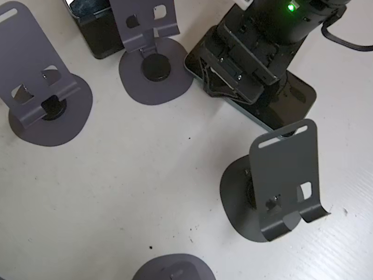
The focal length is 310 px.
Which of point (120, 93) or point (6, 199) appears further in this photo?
point (120, 93)

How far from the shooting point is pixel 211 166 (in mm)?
321

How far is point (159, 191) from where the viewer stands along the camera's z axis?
0.314 meters

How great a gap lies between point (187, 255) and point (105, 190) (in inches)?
3.91

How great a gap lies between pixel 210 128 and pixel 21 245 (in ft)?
0.679

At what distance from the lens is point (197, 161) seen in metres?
0.324

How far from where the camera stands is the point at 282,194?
9.64 inches

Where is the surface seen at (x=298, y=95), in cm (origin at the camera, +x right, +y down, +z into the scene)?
(12.7, -4.7, 34.2)

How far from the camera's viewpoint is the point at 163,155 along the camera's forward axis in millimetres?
326

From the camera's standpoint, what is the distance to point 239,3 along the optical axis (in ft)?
0.786

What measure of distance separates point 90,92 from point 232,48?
0.556ft

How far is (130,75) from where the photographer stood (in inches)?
14.04

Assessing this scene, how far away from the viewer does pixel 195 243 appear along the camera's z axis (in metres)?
0.297

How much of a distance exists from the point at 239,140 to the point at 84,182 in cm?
16.2

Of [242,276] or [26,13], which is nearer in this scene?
[26,13]

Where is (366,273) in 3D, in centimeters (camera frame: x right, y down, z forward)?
(17.0, 11.7, 28.6)

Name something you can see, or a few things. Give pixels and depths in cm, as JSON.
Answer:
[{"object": "black holder", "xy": [101, 35], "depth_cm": 34.4}]
